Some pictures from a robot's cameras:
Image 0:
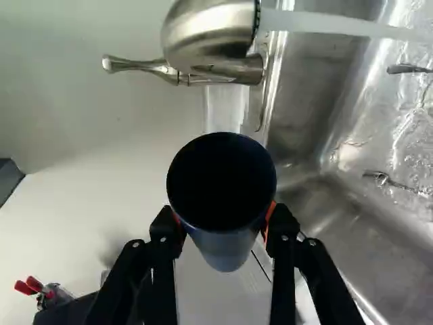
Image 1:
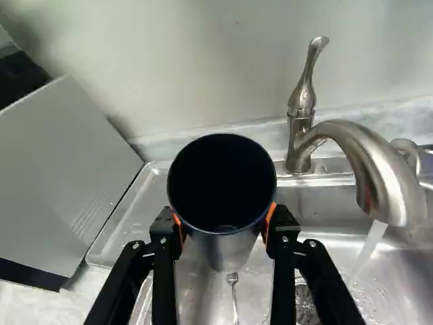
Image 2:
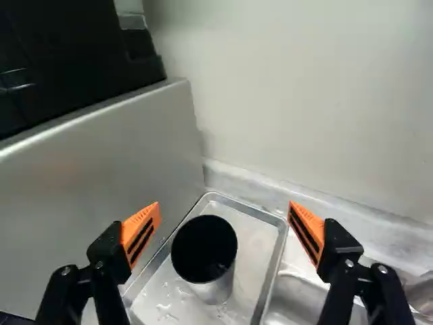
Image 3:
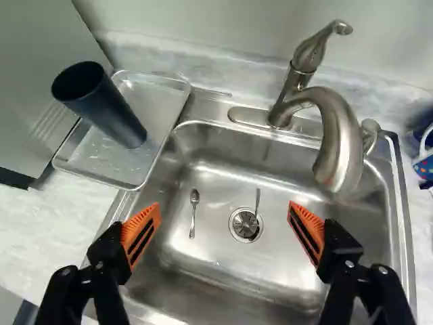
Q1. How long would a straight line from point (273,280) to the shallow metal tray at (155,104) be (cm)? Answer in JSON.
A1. {"value_cm": 60.0}

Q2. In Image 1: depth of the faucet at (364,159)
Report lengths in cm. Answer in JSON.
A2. {"value_cm": 15.2}

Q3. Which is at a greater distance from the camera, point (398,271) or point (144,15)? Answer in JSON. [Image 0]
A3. {"value": "point (144,15)"}

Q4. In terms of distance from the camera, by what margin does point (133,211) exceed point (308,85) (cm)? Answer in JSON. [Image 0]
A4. {"value_cm": 19.9}

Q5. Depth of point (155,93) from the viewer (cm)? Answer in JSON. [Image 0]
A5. {"value_cm": 36.7}

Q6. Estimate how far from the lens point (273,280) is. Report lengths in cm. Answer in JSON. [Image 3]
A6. {"value_cm": 46.0}

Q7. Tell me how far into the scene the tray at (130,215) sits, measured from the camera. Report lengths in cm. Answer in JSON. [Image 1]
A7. {"value_cm": 44.8}

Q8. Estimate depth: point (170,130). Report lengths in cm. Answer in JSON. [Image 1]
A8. {"value_cm": 51.7}

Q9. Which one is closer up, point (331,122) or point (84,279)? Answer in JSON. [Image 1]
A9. {"value": "point (331,122)"}

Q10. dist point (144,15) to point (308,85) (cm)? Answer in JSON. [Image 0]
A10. {"value_cm": 33.7}

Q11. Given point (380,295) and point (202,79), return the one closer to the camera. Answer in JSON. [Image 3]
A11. {"value": "point (380,295)"}

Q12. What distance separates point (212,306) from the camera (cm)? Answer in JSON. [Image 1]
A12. {"value_cm": 41.7}

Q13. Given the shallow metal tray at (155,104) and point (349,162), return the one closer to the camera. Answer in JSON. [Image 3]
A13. {"value": "point (349,162)"}

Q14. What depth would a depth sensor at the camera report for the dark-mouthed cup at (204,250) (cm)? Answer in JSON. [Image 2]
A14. {"value_cm": 29.1}

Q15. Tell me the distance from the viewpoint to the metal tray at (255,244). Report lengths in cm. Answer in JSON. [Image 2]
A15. {"value_cm": 37.8}

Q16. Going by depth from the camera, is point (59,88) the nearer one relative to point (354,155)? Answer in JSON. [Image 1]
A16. {"value": false}

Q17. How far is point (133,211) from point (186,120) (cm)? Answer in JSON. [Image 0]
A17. {"value_cm": 34.1}

